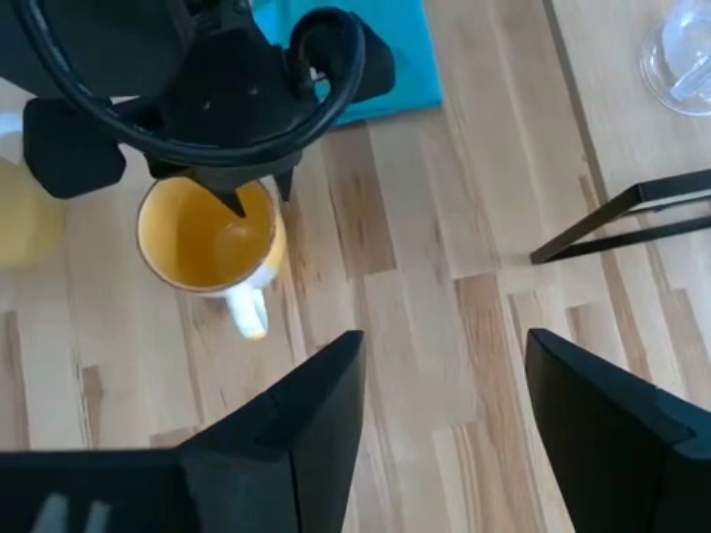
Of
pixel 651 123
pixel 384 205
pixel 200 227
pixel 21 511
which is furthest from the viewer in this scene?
pixel 384 205

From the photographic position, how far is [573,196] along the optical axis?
0.412 metres

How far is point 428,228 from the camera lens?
0.413 meters

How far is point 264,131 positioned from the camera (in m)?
0.237

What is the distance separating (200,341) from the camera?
40.6 centimetres

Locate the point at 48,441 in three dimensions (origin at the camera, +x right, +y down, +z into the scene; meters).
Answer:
(-0.239, 0.137, 0.400)

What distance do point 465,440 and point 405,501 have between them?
0.069 m

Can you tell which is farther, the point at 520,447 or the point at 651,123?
the point at 520,447

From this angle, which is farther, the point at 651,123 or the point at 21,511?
the point at 651,123

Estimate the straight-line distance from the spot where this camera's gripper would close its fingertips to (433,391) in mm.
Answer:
304

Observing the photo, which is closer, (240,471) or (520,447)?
(240,471)

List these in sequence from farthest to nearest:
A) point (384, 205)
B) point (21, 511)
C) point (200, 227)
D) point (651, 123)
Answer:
1. point (384, 205)
2. point (200, 227)
3. point (651, 123)
4. point (21, 511)

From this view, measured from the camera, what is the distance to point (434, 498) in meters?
0.386

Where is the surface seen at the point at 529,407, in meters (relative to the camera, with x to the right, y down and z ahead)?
(0.147, 0.120, 0.392)

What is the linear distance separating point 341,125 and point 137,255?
8.04 inches

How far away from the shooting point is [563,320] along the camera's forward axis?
0.399 meters

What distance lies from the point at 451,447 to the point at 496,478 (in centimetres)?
4.6

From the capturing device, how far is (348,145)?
425 mm

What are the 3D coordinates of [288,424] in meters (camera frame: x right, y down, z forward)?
(-0.009, 0.021, 0.065)

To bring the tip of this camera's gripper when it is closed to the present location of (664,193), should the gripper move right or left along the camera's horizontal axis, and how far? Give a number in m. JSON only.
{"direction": "right", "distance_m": 0.140}

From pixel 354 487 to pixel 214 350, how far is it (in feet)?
0.524

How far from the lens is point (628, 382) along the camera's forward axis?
7.2 centimetres

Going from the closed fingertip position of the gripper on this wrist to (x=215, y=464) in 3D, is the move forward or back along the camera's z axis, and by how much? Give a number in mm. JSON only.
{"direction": "back", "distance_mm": 66}

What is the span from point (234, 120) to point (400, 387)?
25.4 cm

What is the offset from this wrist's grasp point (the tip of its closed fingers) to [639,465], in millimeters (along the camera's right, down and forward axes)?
(15, 8, -48)

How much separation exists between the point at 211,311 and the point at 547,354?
357mm

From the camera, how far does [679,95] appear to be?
10.33 inches
